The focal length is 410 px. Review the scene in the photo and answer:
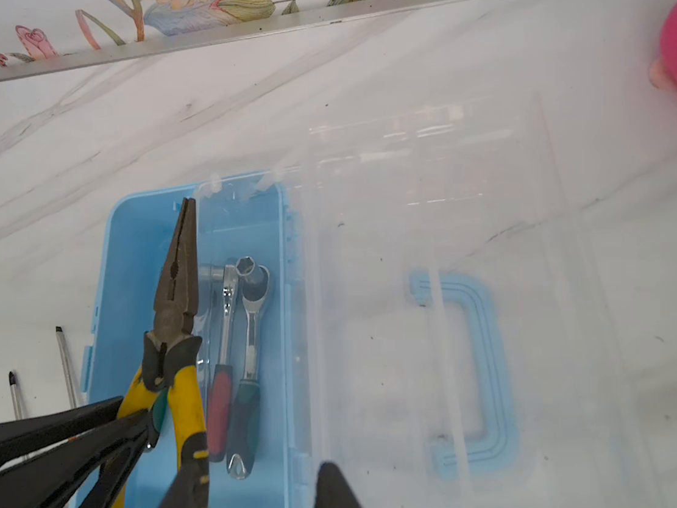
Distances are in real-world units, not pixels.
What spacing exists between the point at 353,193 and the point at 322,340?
124 millimetres

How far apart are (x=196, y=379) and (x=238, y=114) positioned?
12.10 inches

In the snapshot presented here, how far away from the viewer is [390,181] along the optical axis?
0.370m

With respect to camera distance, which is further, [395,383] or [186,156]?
[186,156]

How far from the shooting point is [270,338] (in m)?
0.334

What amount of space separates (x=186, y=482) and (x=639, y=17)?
46.3cm

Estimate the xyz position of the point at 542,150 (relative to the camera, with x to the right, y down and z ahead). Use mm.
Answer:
(154, -76, 362)

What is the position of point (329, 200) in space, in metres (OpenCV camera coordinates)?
(-0.011, -0.044, 0.371)

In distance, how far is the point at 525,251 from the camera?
33.8 centimetres

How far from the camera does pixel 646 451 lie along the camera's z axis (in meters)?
0.291

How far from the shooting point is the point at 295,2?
46.3cm

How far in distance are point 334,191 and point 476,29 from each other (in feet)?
0.624

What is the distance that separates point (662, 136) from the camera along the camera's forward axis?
35.4 centimetres

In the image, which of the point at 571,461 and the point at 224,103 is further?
the point at 224,103

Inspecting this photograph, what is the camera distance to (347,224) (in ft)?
1.187

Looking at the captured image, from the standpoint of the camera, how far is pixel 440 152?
1.223 ft

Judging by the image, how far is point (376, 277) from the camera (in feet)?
1.127

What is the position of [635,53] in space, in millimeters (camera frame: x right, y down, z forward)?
(226, -147, 379)

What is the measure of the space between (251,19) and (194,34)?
74 mm

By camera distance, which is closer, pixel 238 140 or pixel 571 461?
pixel 571 461

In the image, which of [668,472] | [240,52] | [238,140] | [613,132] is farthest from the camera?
[240,52]

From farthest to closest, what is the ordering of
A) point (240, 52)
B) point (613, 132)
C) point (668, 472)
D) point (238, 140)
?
point (240, 52) → point (238, 140) → point (613, 132) → point (668, 472)

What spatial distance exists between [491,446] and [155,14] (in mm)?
537
